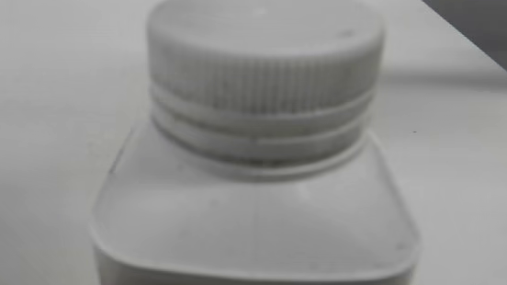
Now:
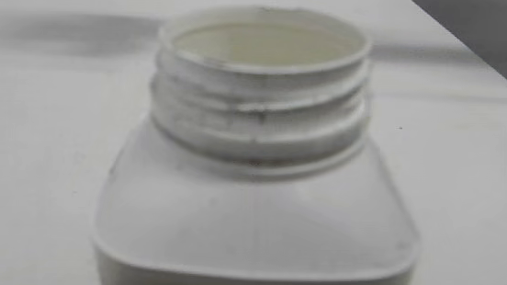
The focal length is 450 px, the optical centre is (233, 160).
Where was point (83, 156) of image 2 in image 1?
[90, 154]
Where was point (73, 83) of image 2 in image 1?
[82, 81]
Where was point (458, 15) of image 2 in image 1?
[473, 18]
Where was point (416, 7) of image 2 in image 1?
[429, 10]
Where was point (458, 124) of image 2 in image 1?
[469, 128]
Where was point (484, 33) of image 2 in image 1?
[499, 37]
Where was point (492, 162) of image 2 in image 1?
[503, 167]
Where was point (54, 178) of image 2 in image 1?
[61, 175]
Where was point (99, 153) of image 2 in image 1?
[106, 151]
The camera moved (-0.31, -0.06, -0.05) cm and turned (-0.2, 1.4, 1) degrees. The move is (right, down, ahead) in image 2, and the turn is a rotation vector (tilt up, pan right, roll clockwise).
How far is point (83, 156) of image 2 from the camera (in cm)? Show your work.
Match in image 1: (90, 154)
Lens distortion: small
With the camera's turn undone = (90, 154) rotated by (0.2, -1.4, -1) degrees = (78, 155)
Shift in x = 78 - 83 = -5 px, too small to triangulate
Estimated depth ≈ 25.6 cm
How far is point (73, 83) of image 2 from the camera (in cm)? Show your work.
Match in image 1: (82, 81)
Lens distortion: small
With the camera's turn undone = (82, 81) rotated by (0.2, -1.4, -1) degrees = (68, 81)
Shift in x = 68 - 73 = -5 px, too small to triangulate
Estimated depth ≈ 33.8 cm
